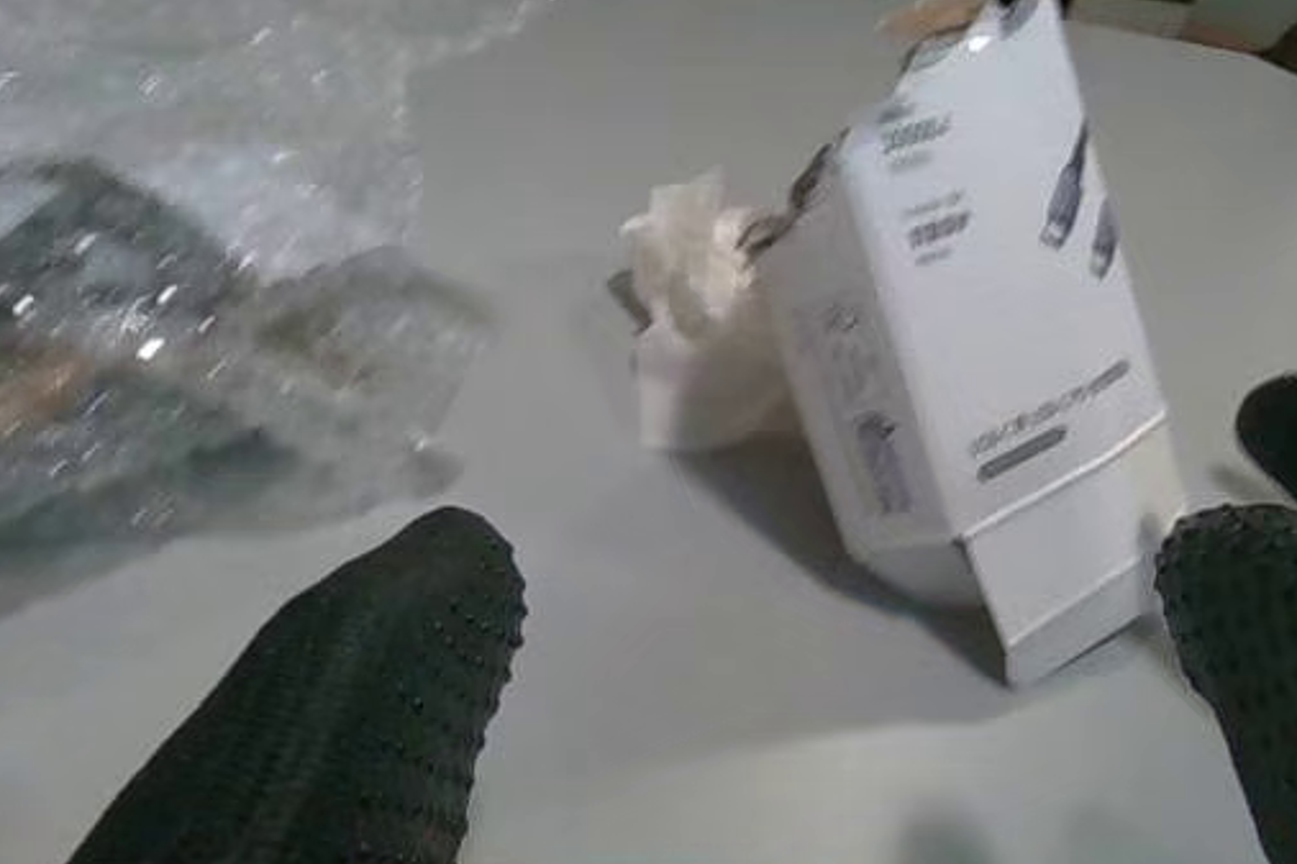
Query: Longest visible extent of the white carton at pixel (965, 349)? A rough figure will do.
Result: 103 millimetres
